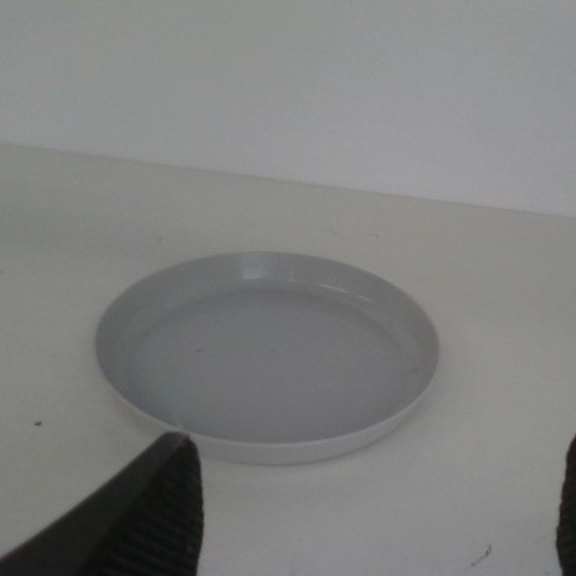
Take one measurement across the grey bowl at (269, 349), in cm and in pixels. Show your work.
True span ~ 18.3 cm
Edge pixels: (100, 358), (437, 358)
Apparent span = 437 - 100 = 337 px
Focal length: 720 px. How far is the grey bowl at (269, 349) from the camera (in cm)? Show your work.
Depth = focal length * true span / apparent span = 720 * 18.3 / 337 = 39.1 cm
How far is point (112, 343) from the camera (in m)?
0.39
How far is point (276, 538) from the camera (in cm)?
30.4
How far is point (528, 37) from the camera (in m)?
0.57
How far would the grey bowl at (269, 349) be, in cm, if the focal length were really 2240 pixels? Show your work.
Depth = focal length * true span / apparent span = 2240 * 18.3 / 337 = 121.6 cm
